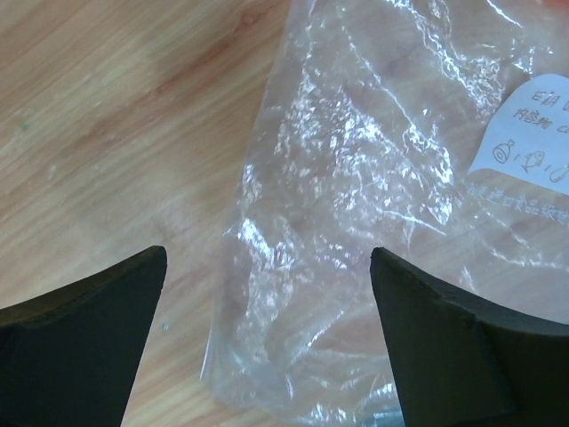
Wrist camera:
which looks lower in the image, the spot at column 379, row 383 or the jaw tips the spot at column 379, row 383
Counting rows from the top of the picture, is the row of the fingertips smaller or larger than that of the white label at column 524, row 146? larger
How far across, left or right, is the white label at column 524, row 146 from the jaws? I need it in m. 0.136 m to the right
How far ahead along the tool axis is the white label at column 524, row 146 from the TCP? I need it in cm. 6.3 cm
